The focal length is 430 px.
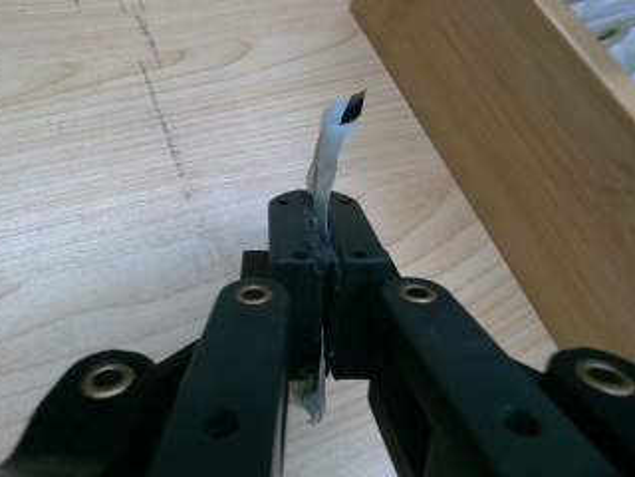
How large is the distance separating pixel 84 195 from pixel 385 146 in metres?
0.133

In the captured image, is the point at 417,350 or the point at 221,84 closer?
the point at 417,350

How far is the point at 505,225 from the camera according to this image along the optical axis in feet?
0.626

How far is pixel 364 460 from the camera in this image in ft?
0.472

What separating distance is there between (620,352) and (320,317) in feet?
0.430

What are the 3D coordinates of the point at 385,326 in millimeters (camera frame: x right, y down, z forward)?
(12, 15, 75)

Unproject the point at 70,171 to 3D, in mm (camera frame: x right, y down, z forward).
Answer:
(-94, -25, 156)

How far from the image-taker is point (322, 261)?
91 mm

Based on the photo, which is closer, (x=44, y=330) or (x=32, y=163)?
(x=44, y=330)

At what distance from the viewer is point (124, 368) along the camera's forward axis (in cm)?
6.0

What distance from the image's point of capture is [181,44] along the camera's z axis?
20.0 centimetres

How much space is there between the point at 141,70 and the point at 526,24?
156 mm

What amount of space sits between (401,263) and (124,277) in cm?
10.7

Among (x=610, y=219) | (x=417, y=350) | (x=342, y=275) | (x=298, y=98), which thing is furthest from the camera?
(x=298, y=98)

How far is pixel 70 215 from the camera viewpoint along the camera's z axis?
0.149m

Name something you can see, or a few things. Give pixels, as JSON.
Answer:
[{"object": "packet", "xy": [332, 150]}]

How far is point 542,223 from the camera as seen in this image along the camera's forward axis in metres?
0.175

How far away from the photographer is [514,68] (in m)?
0.168
